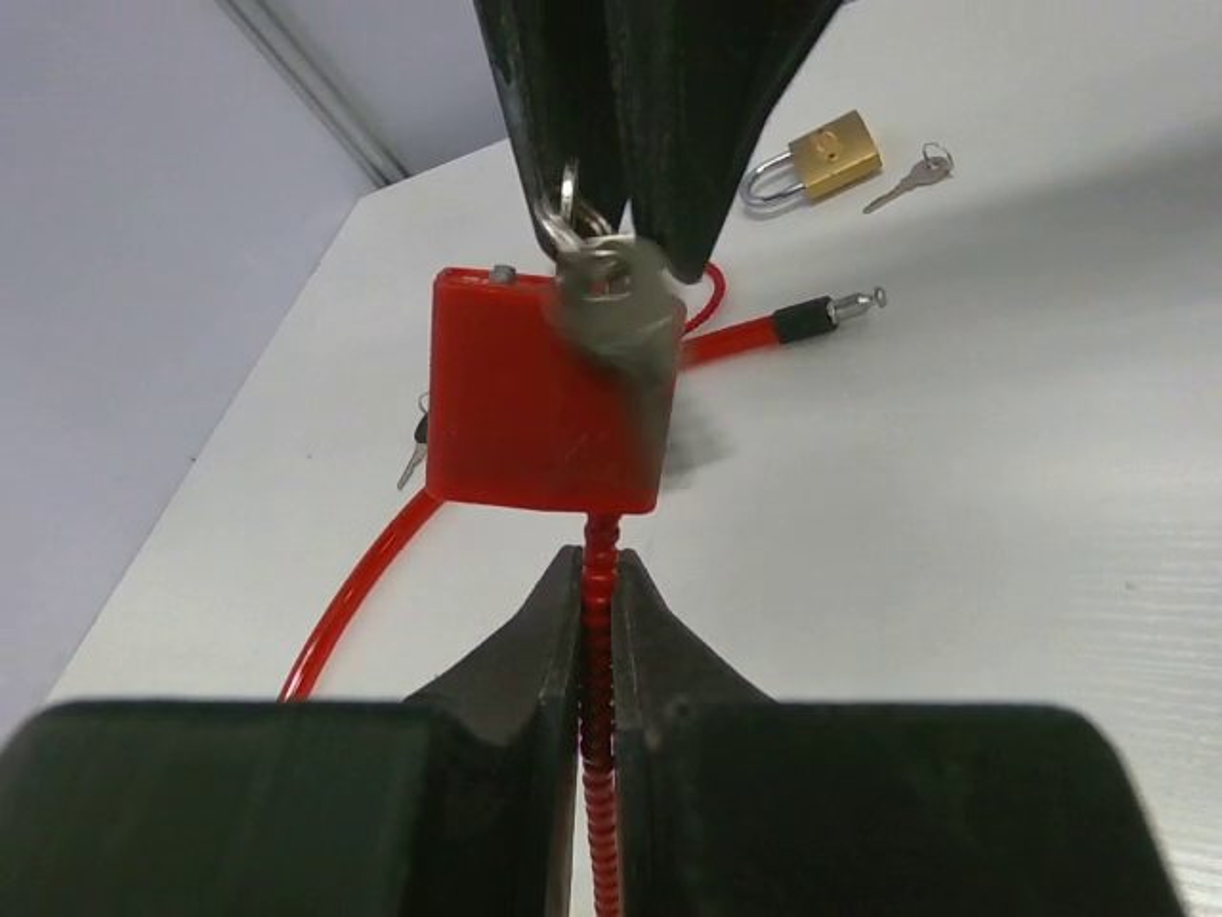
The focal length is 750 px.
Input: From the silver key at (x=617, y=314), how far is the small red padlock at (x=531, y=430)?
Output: The distance is about 19 millimeters.
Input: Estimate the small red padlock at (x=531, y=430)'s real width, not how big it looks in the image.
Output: Close to 25 millimeters.
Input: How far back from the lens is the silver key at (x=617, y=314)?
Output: Looks like 95 millimeters.
